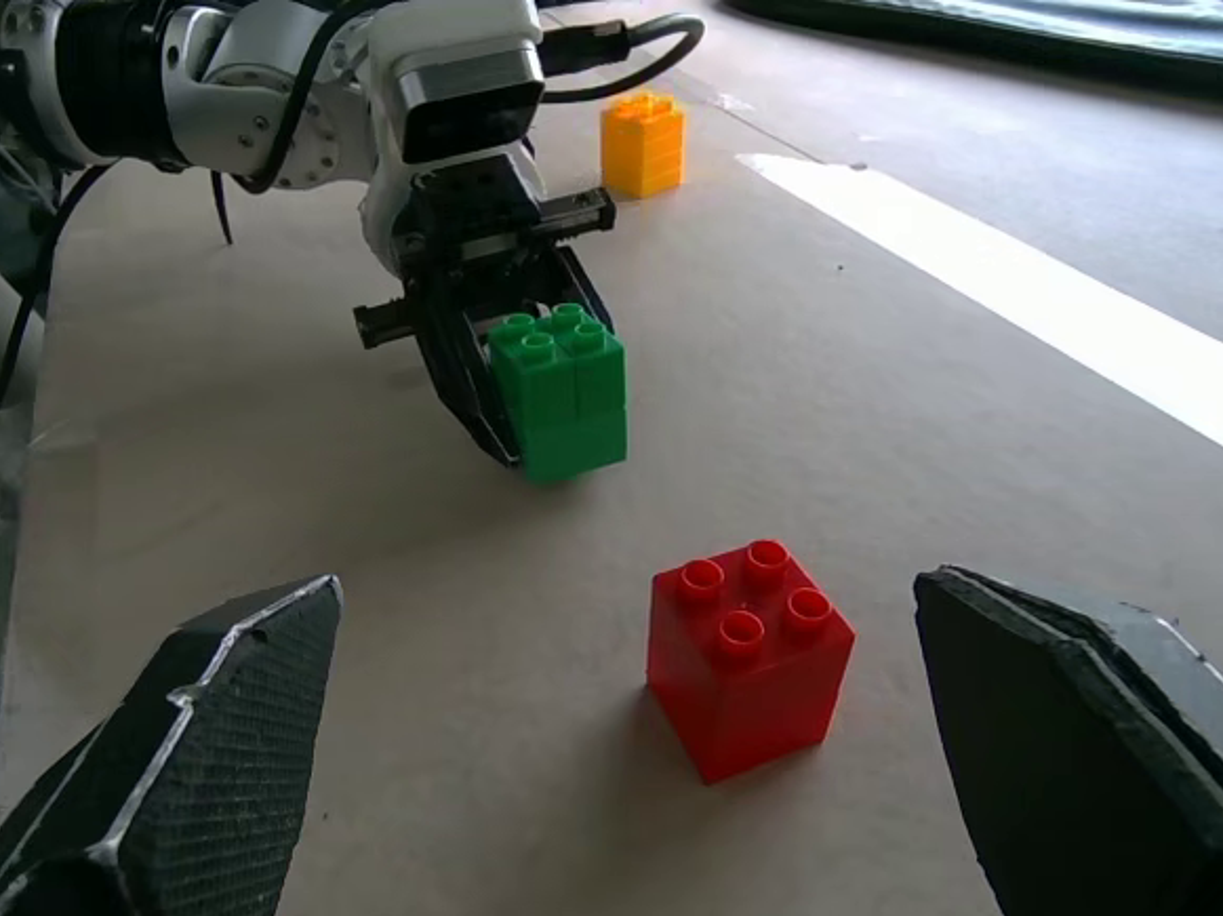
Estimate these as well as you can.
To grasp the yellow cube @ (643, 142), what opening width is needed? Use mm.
41 millimeters

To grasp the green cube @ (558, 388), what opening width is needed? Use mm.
35 millimeters

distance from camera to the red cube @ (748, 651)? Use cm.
15.9 centimeters

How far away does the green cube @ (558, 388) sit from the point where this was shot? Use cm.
22.8 centimeters

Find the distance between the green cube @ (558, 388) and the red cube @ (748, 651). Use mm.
99 millimeters

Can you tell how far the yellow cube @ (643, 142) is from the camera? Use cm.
39.5 centimeters

